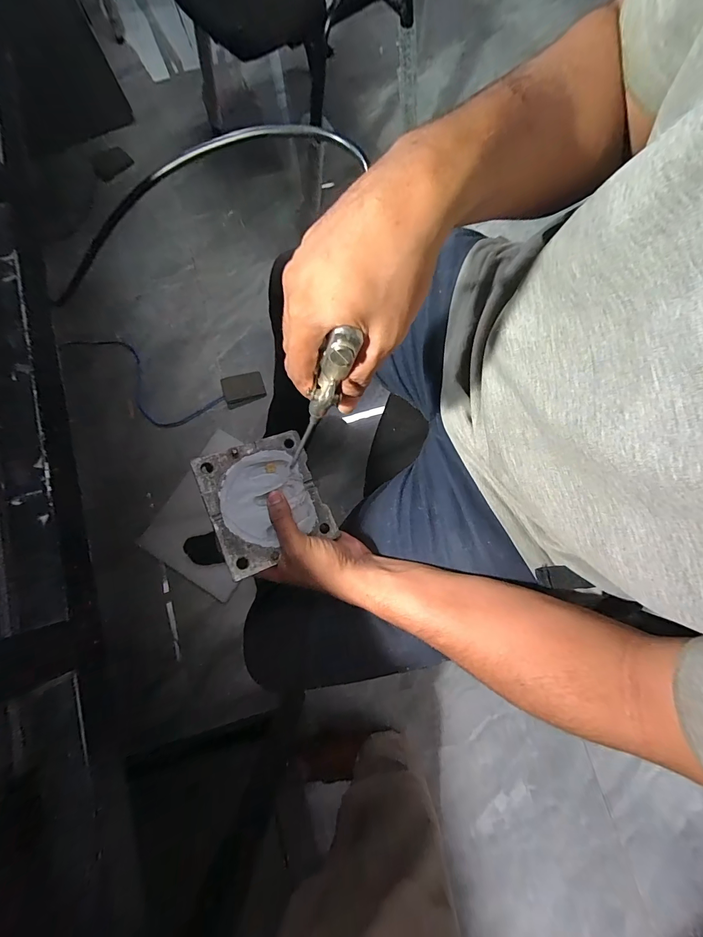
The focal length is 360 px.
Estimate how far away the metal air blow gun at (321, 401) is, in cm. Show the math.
Edge pixels: (353, 326), (289, 468)
Real size ≈ 10.5 cm
Size in pixels = √((353 - 289)² + (468 - 326)²) = 156 px
Distance from the camera = focal length × real size / size in pixels = 360 × 10.5 / 156 = 24.2 cm
